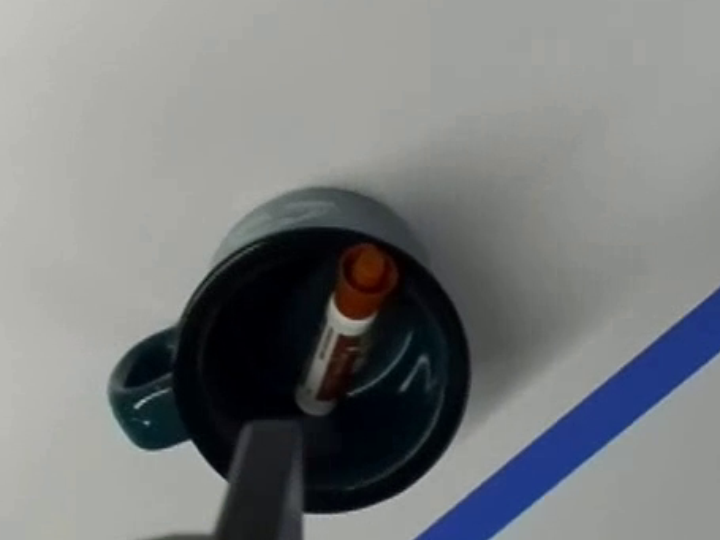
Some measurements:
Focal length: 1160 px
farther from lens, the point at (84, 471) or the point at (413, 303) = The point at (84, 471).
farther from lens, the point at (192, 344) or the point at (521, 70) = The point at (521, 70).
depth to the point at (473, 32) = 18 in.
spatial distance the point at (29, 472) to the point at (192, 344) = 6 in.
